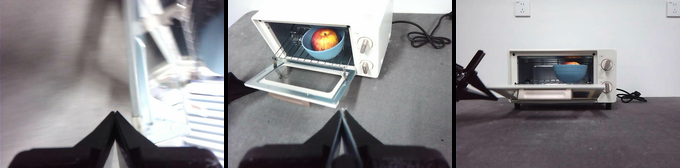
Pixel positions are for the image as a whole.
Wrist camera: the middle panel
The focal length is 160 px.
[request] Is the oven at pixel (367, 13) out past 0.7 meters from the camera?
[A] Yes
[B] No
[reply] B
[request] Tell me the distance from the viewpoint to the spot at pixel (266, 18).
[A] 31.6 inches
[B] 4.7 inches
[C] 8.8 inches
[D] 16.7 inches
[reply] D
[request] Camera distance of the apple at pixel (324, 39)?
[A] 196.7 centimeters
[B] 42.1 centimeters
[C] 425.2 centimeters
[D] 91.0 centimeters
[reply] B
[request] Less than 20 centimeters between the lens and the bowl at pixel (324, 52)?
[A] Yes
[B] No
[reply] B
